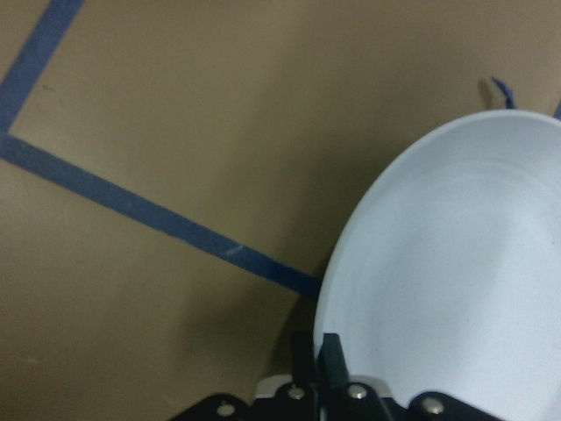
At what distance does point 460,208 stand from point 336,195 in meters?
0.060

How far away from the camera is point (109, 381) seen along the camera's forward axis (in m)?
0.182

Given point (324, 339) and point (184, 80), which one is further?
point (184, 80)

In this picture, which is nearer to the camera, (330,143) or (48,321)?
(48,321)

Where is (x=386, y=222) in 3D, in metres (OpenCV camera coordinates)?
(0.045, 0.004, 0.178)

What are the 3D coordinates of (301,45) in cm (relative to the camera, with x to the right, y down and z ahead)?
(0.9, -8.0, 19.5)

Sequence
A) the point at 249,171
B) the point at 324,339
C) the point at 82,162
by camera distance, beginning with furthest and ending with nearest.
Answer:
1. the point at 249,171
2. the point at 82,162
3. the point at 324,339

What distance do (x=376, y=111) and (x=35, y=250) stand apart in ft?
0.561

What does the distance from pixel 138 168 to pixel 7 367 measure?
99mm

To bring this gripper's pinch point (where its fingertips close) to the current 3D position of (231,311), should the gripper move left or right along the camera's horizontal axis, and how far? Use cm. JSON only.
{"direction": "left", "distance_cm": 3.7}

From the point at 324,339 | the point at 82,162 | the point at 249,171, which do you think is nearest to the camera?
the point at 324,339

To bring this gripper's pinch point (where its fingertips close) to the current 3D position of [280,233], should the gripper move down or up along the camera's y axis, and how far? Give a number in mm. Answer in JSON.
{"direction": "up", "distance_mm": 47}

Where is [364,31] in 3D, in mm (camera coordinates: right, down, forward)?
(41, -91, 205)

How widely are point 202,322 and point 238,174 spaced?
7.2 cm

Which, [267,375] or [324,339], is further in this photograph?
[267,375]

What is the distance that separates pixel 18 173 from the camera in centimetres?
16.4

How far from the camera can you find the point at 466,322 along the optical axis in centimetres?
20.6

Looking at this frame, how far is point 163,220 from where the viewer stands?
0.183m

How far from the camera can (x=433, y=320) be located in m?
0.200

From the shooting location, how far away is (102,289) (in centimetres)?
17.8

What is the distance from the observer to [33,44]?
0.161 m

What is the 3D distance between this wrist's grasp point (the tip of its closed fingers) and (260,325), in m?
0.047

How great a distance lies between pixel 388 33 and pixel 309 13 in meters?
0.044

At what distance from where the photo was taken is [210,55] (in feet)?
0.600

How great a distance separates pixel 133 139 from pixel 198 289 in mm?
74

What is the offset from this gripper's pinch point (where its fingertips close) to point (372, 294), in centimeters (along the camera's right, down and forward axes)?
(2.9, -2.0, 2.5)

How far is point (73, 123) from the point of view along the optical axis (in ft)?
0.553
